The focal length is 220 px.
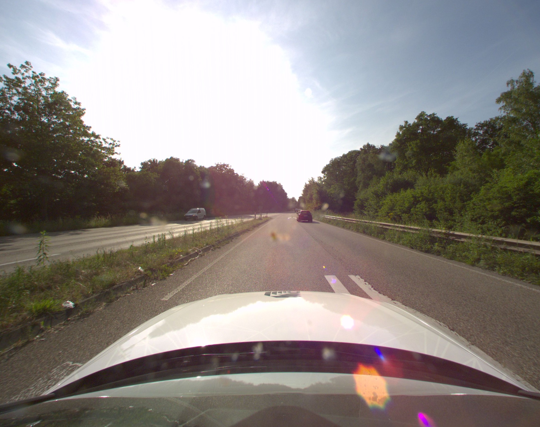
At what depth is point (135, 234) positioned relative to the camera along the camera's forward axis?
1471cm

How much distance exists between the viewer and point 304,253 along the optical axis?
25.1 ft

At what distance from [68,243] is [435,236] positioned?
15.8 meters

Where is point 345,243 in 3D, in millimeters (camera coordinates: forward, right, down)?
(9930, 3508, 1348)

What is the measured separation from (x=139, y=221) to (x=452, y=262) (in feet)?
93.1

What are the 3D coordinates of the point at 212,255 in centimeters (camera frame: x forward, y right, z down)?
(753, -192, 141)

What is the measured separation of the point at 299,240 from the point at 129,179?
114ft

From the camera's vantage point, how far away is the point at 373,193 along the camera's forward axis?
30.0 meters

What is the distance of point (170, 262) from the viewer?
5985 mm

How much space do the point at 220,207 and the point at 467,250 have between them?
6008cm

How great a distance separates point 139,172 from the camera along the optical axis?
4147 cm

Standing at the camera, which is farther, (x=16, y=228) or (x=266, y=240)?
(x=16, y=228)

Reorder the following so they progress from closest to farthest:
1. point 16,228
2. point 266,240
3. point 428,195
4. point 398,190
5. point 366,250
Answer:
point 366,250
point 266,240
point 16,228
point 428,195
point 398,190

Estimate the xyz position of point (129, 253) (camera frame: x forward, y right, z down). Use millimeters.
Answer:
(6927, -4289, 1191)

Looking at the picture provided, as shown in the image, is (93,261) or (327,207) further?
(327,207)

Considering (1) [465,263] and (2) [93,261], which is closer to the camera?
(2) [93,261]

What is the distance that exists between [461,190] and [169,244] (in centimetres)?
2279

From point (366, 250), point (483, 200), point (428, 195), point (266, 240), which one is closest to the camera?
point (366, 250)

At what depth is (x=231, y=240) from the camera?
10.9m

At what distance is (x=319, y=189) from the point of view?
172 ft

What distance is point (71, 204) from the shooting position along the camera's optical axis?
84.6 ft

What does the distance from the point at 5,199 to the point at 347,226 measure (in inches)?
1226

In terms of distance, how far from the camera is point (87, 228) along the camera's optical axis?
19970 millimetres
